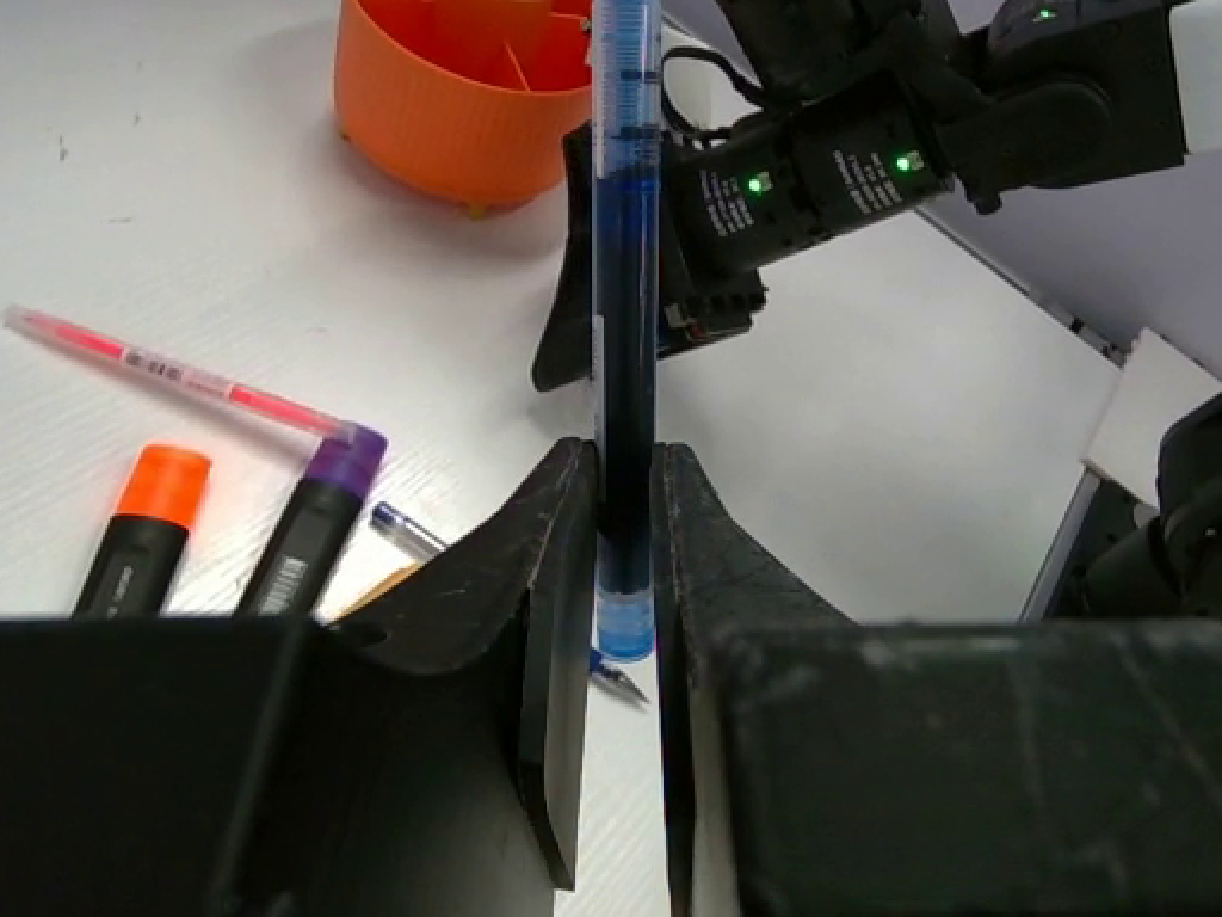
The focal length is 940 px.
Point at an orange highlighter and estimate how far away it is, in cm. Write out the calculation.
Pixel: (137, 559)
Opposite edges: (108, 523), (179, 551)
Size in the image = √((179 − 108)² + (551 − 523)²) = 76 px
Actual size ≈ 2.6 cm
Distance from the camera = focal length × actual size / size in the image = 940 × 2.6 / 76 = 32.2 cm
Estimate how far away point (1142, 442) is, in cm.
61.9
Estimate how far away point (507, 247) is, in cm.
52.1
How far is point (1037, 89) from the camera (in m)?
0.301
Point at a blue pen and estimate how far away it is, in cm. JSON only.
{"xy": [624, 20], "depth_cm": 13.1}
